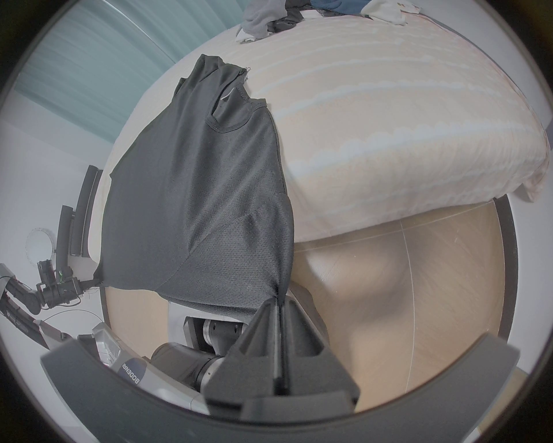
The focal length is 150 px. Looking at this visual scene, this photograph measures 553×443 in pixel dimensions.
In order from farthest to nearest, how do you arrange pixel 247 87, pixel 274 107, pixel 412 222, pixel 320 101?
pixel 412 222
pixel 247 87
pixel 274 107
pixel 320 101

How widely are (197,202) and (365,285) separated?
0.520m

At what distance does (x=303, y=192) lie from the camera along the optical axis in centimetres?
14.6

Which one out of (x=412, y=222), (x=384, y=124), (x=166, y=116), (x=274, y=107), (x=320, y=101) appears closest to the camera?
(x=384, y=124)

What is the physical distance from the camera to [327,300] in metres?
0.453

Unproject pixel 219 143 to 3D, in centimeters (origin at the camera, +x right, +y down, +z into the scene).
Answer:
(-7.0, -9.7, 16.7)

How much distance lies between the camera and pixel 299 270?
0.509 meters

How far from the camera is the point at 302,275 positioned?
502 millimetres

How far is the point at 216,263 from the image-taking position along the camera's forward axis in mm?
128

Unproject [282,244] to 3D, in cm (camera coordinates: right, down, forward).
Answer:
(0.4, 1.6, 10.2)

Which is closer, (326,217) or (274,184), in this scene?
(274,184)

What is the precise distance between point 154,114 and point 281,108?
0.489m

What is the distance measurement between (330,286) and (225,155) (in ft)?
1.602

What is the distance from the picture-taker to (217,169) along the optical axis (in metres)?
0.158

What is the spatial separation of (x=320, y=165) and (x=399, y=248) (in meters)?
0.487

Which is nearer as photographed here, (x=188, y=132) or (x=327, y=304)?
(x=188, y=132)

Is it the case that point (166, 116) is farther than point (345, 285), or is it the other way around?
point (345, 285)

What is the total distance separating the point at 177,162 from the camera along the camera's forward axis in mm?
185

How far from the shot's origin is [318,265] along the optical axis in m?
0.491

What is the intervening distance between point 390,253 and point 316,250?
0.848 ft

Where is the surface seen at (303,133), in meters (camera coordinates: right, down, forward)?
(0.027, -0.088, 0.134)

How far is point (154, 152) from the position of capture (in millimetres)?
236

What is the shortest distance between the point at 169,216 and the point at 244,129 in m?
0.147
